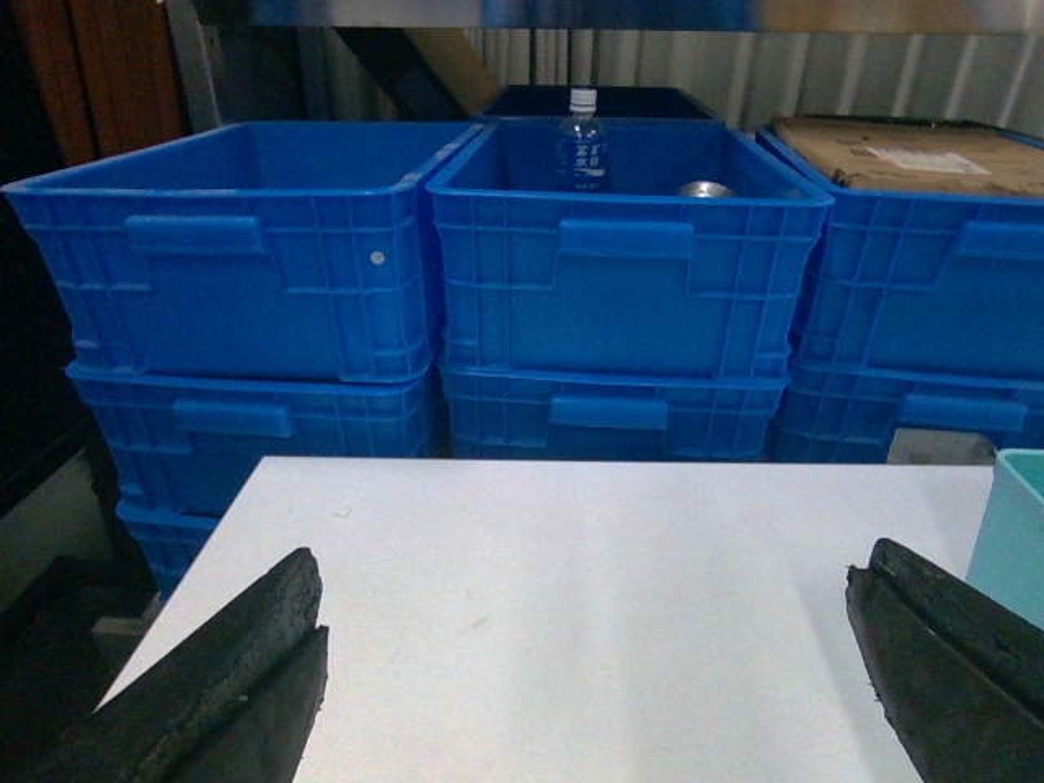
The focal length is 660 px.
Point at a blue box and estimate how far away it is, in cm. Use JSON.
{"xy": [255, 248], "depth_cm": 49.8}
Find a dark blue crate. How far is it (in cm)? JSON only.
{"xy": [186, 439], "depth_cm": 59.8}
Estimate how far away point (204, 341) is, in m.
0.554
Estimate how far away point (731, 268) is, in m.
0.530
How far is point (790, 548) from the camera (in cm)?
47.4
